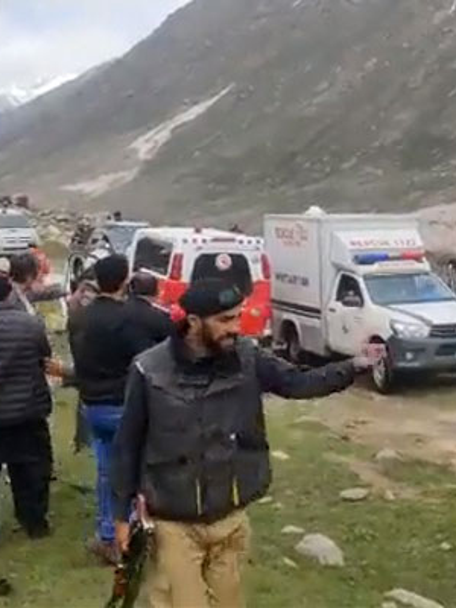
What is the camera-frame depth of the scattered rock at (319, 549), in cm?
856.2
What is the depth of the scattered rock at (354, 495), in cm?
1040.6
